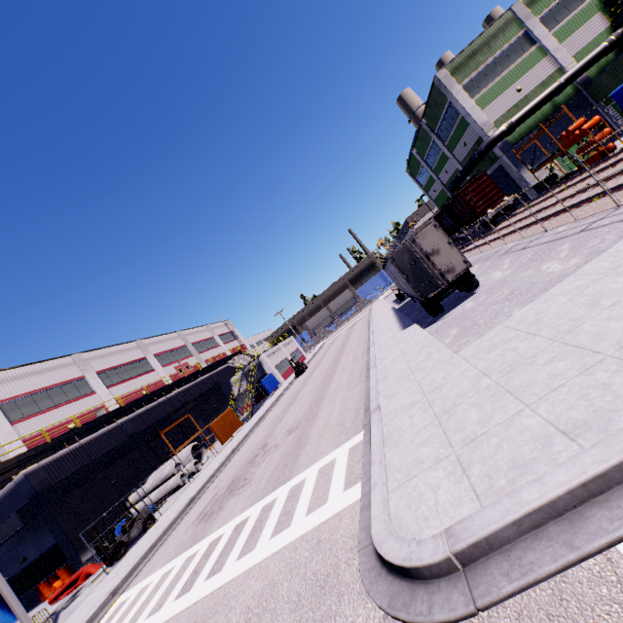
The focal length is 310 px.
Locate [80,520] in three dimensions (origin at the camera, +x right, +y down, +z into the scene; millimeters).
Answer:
(-15829, 14297, 21328)

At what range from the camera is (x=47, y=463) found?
71.8ft

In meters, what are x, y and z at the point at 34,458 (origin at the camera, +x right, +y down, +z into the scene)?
(-18.92, 10.08, 21.28)

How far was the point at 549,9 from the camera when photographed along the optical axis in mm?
27734

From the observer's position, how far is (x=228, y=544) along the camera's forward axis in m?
8.29

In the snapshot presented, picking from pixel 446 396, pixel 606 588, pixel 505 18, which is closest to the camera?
pixel 606 588

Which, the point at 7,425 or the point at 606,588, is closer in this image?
the point at 606,588

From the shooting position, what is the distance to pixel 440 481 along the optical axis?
441cm

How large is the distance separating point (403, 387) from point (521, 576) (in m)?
5.89

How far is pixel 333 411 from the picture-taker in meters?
12.8

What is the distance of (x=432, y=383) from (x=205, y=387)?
39.0 meters

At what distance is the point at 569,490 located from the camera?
3066mm

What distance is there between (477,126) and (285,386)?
32.0 meters

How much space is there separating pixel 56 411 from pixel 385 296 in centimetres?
4640

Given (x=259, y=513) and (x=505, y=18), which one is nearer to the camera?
(x=259, y=513)

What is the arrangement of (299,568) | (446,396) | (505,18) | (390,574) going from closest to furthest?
(390,574) → (299,568) → (446,396) → (505,18)

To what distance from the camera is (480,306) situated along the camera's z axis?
12.3 metres

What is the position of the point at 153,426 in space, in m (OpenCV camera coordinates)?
(-14.88, 10.85, 29.30)

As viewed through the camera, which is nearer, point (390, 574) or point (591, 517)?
point (591, 517)

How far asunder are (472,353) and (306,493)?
5348 mm

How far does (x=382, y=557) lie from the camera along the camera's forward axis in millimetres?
4035

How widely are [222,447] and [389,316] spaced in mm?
18119

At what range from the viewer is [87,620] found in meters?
10.0
